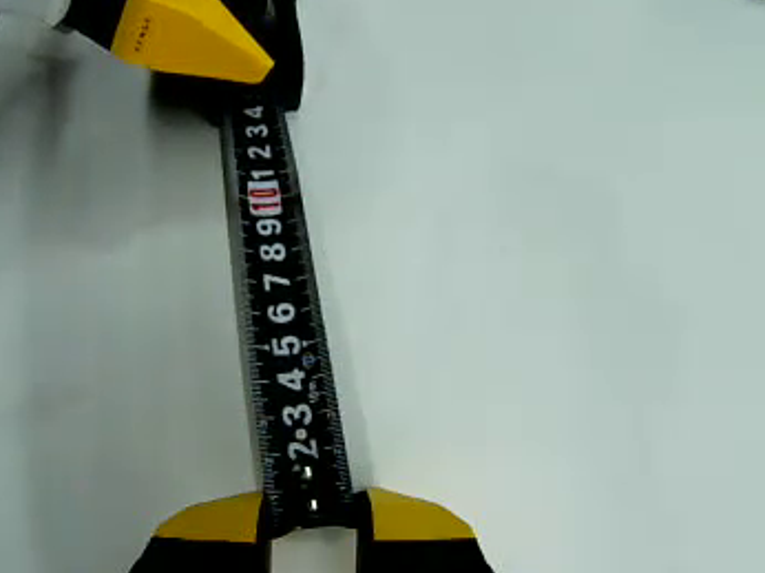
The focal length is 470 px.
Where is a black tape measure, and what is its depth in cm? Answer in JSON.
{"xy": [306, 487], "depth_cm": 10.5}
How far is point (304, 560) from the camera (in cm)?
11.8
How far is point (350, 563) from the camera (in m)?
0.116
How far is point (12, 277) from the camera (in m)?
0.164
